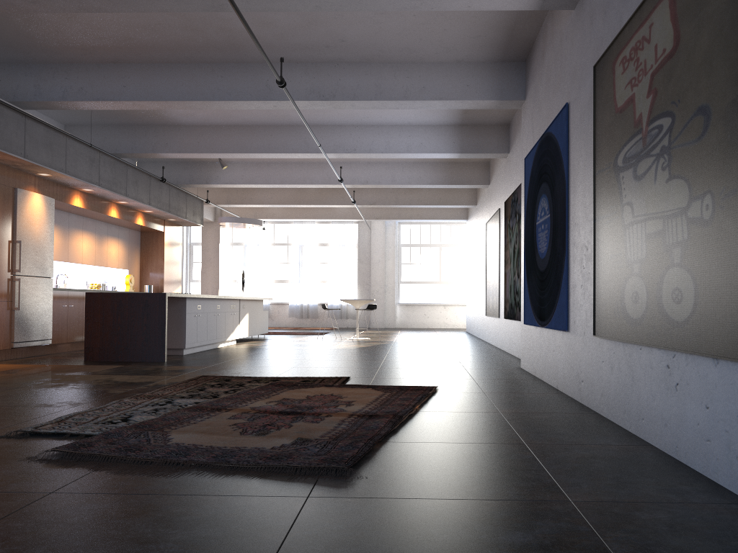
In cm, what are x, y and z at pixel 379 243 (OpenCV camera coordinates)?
(-59, -167, 2245)

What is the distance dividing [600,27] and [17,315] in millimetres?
8451

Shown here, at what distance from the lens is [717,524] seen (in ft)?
7.85

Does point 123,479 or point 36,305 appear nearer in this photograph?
point 123,479

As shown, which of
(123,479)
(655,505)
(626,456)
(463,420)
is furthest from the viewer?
(463,420)

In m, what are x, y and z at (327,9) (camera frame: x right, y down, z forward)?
(-0.62, -2.53, 5.73)

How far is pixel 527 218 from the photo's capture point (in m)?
7.96

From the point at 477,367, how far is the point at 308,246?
15.1 metres

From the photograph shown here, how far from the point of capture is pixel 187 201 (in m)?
14.5

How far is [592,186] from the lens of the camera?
5092 millimetres

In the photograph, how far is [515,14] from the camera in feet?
22.6

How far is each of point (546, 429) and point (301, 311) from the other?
1876cm

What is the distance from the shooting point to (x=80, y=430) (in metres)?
3.96

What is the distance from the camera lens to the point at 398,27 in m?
7.23

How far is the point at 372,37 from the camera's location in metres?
7.53

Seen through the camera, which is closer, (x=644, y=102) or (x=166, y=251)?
(x=644, y=102)

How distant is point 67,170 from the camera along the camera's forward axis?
31.2ft

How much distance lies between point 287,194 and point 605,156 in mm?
13232

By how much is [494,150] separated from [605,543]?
377 inches

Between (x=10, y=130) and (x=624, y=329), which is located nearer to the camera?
(x=624, y=329)

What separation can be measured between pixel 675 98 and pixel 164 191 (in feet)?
38.3

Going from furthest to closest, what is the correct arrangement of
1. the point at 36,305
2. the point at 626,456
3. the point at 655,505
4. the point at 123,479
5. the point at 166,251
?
1. the point at 166,251
2. the point at 36,305
3. the point at 626,456
4. the point at 123,479
5. the point at 655,505

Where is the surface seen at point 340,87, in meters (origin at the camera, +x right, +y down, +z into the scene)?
(-0.73, -2.64, 8.30)
